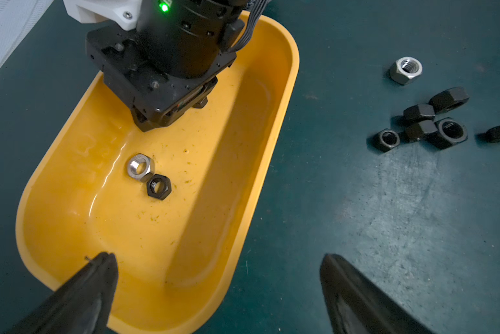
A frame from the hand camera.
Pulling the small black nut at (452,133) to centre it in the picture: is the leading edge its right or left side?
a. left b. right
a
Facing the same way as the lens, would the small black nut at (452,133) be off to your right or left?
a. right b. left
a
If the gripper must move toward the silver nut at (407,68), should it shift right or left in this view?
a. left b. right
b
